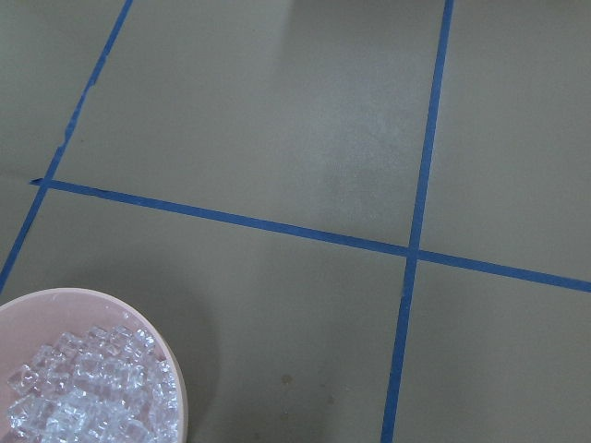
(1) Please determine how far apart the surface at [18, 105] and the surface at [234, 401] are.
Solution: Approximately 0.429 m.
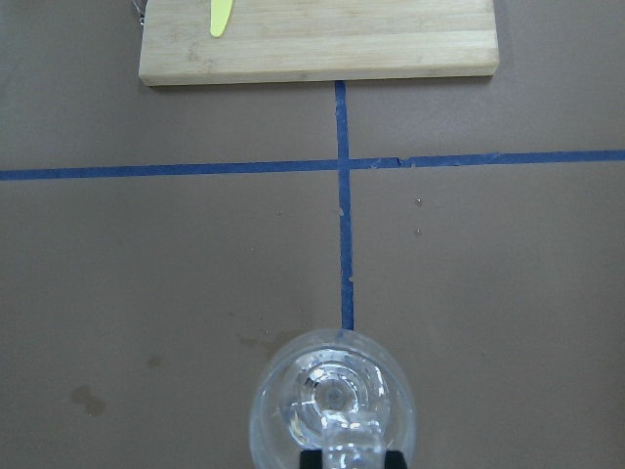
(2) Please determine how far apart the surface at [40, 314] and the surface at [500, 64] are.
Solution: Approximately 0.469 m.
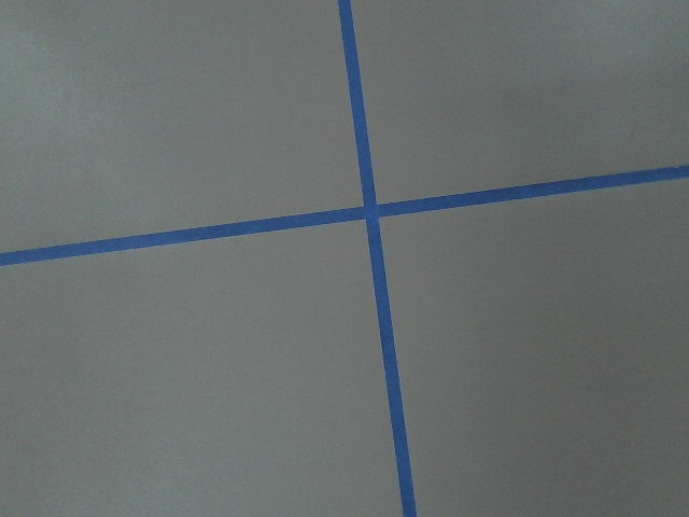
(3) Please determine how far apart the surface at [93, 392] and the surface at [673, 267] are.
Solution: Approximately 0.453 m.
